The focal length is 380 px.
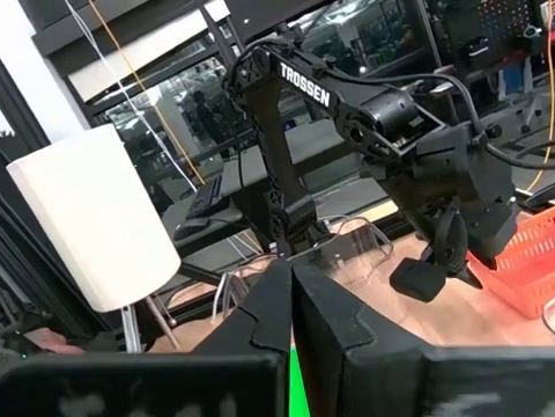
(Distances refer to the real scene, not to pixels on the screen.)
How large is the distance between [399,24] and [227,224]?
3151 millimetres

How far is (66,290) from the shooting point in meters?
2.721

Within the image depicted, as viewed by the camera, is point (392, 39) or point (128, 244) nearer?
point (128, 244)

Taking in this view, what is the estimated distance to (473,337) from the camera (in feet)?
1.493

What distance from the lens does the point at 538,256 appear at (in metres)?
0.518

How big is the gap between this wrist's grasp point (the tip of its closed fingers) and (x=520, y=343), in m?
0.428

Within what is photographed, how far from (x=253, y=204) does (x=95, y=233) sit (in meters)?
0.666

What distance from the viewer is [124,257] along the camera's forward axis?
52.7 cm

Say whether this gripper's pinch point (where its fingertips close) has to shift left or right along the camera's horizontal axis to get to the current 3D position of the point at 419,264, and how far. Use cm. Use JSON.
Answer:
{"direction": "right", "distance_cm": 17.0}

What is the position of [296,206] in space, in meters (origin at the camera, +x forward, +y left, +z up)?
(0.698, -0.034, 0.003)

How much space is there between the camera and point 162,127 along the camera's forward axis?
12.310ft

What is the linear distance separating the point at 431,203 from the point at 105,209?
0.425 m

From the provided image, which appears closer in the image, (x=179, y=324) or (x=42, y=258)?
(x=179, y=324)

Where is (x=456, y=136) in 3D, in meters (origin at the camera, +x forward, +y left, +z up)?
(0.380, -0.175, 0.071)

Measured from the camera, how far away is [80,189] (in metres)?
0.489

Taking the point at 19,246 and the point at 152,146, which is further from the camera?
the point at 152,146

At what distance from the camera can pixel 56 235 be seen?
504mm

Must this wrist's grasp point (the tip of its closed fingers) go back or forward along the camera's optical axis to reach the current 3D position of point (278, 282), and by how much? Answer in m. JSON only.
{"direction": "back", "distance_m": 0.023}

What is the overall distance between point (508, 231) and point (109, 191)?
505mm

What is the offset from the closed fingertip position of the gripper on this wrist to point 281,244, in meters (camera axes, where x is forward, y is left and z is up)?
(0.636, -0.003, -0.053)

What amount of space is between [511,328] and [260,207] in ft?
2.577

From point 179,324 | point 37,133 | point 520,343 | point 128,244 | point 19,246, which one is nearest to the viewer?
point 520,343

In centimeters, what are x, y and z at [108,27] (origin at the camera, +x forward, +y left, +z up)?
(340.4, 159.2, 169.9)

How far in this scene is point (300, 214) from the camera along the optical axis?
27.83 inches

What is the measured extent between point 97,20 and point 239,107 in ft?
11.781

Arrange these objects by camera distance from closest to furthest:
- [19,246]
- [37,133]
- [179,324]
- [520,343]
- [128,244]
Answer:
[520,343], [128,244], [37,133], [179,324], [19,246]

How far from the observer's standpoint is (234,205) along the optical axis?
1.182 meters
